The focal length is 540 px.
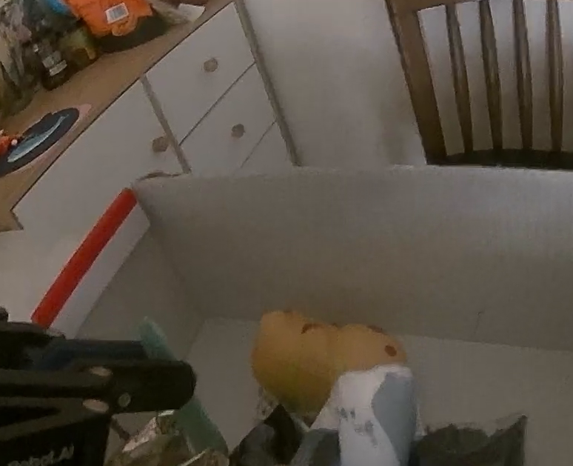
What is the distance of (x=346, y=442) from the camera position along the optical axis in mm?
110

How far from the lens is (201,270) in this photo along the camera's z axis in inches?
11.63

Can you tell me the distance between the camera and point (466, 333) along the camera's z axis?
0.25m

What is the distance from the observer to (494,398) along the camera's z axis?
0.23 meters

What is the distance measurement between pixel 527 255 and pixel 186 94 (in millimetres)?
682

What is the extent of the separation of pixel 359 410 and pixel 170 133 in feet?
2.34

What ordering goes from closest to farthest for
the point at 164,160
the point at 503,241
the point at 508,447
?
the point at 508,447 < the point at 503,241 < the point at 164,160

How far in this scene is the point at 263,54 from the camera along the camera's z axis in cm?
97.3

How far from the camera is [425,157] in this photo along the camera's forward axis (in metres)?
0.91

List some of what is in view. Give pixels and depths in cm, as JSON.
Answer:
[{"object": "white drawer cabinet", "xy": [199, 102], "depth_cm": 83.0}, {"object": "crumpled silver wrapper", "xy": [163, 457], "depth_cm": 20.3}]

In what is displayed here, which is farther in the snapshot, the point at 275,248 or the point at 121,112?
the point at 121,112

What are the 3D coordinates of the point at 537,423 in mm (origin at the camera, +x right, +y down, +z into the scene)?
(109, 82, 213)

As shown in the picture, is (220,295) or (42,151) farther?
(42,151)

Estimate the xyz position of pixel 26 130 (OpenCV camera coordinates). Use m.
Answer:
(-0.361, -0.151, 0.693)

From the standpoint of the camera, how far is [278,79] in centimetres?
100.2

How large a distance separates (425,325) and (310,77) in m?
0.79

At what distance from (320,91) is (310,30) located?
12.4 cm

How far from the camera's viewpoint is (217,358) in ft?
1.00
